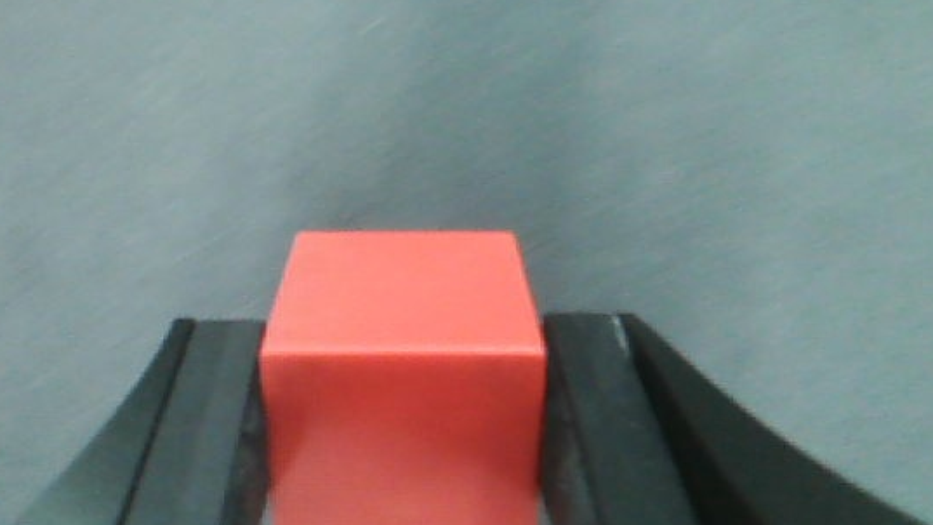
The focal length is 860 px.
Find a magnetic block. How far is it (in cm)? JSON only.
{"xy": [403, 352], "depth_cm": 10.4}
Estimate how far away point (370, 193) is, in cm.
28.5
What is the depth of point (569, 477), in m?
0.093
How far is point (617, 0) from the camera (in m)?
0.308
